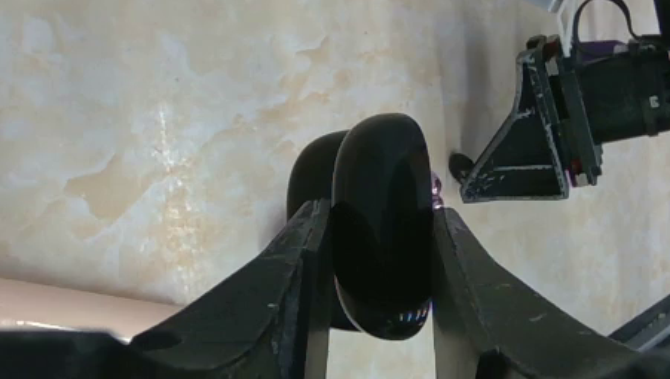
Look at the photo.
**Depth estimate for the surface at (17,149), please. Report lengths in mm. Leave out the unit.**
300

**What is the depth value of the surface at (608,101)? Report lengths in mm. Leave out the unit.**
396

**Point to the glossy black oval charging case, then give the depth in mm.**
(382,216), 139 millimeters

